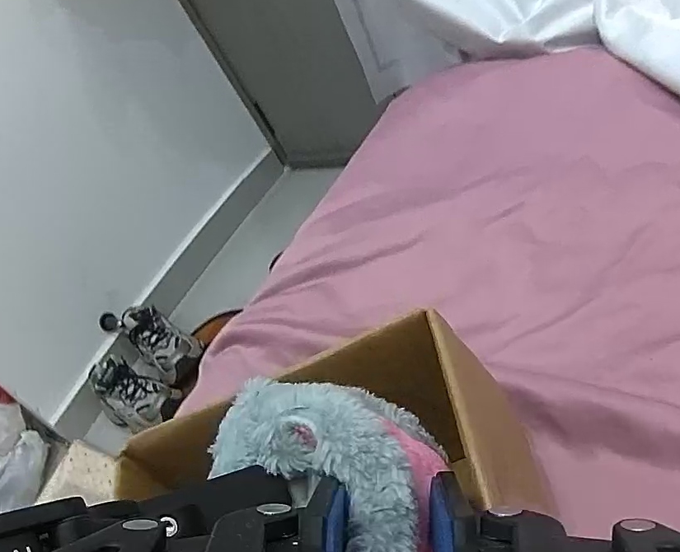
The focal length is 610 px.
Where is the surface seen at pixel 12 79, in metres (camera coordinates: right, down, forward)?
(-0.676, -0.416, 1.095)

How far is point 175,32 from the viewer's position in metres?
1.38

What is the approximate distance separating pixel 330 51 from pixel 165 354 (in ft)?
2.38

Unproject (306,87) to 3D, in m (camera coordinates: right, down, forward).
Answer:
(-0.084, -0.447, 1.414)

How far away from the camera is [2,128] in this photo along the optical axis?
1.10m

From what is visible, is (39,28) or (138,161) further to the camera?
(138,161)

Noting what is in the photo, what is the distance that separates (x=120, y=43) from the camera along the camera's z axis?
4.190 ft

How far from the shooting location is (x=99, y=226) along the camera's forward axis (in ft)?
4.23

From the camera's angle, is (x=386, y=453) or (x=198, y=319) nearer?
(x=386, y=453)

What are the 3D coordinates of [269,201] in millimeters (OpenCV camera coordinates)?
(-183, -193, 1576)

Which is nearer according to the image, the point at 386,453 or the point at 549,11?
the point at 386,453

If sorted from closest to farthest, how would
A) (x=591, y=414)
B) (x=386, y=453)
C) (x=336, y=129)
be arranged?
(x=386, y=453) → (x=591, y=414) → (x=336, y=129)

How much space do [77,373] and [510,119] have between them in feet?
3.72

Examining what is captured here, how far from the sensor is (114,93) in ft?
4.21

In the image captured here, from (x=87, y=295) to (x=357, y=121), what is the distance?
726mm

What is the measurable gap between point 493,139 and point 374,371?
0.868 feet

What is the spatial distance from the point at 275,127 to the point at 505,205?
1.29 metres

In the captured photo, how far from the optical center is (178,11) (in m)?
1.38

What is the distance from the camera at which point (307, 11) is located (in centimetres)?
123.1

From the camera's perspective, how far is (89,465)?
3.653ft

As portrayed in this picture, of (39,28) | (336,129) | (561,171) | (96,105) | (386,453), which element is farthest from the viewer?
(336,129)

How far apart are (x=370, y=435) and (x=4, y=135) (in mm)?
1238

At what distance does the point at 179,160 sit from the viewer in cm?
143.5
